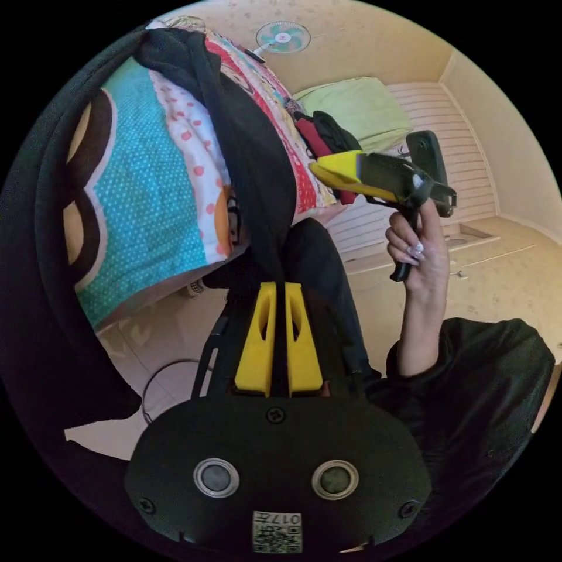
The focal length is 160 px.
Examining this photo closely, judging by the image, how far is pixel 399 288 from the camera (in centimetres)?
95.8
